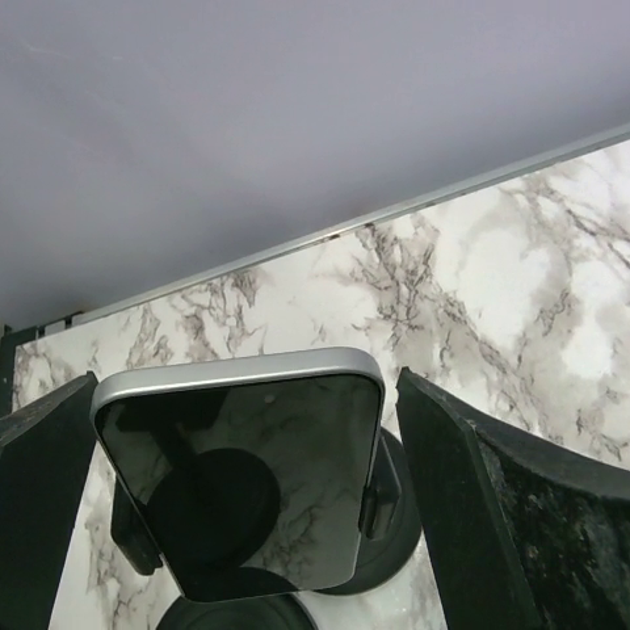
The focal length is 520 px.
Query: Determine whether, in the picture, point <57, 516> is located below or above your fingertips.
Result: below
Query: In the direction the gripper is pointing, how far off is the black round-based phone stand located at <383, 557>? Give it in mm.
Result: about 6 millimetres
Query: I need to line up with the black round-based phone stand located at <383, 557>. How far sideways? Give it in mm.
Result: 75 millimetres right
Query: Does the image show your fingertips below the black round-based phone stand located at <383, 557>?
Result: no
